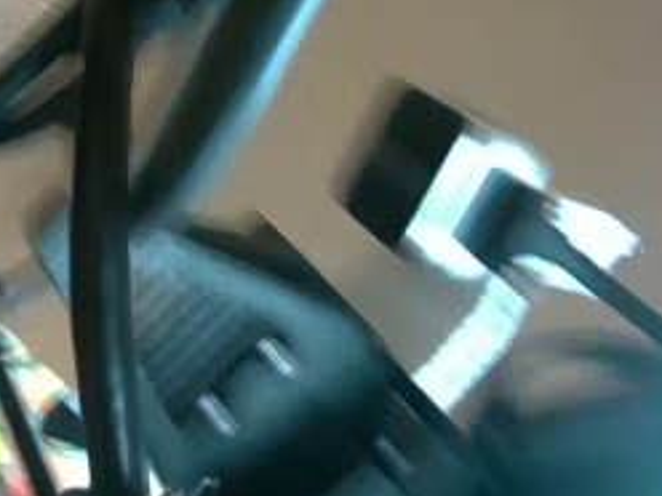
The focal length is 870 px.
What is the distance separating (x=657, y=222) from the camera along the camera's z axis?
35.80 inches

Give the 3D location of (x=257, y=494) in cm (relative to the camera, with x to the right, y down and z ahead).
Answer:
(-1.9, 6.2, 22.1)

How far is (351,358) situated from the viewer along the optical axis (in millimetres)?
223

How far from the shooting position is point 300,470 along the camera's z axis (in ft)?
0.735

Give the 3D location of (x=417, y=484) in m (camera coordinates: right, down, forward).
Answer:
(0.020, 0.058, 0.225)

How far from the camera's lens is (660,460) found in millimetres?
261

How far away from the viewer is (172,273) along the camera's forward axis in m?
0.209

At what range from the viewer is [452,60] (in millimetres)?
895

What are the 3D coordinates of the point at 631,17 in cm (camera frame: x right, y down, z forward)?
(27.5, -21.9, 89.5)

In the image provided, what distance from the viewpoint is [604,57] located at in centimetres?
89.8

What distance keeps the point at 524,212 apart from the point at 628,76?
2.348ft

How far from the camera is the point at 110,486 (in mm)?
81

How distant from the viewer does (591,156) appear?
90.4 centimetres
